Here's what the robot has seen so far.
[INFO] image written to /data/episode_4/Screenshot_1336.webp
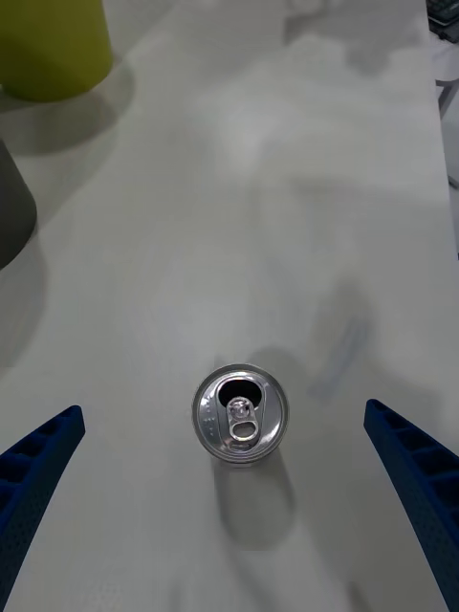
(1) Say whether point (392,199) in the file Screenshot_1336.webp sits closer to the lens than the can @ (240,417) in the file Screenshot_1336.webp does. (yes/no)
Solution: no
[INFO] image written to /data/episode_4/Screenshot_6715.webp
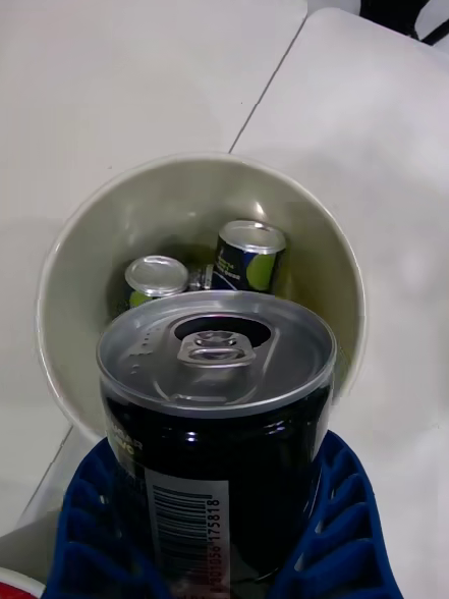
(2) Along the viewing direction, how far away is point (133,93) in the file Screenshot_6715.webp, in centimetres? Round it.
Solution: about 54 centimetres
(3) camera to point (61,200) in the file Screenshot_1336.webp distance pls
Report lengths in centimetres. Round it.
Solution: about 41 centimetres
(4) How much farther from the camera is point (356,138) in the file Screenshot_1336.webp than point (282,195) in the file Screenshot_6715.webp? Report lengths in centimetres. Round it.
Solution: 15 centimetres
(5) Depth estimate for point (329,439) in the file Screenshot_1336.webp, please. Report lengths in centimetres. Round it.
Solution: about 29 centimetres
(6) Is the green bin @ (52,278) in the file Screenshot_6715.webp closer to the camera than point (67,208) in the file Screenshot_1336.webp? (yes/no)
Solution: yes
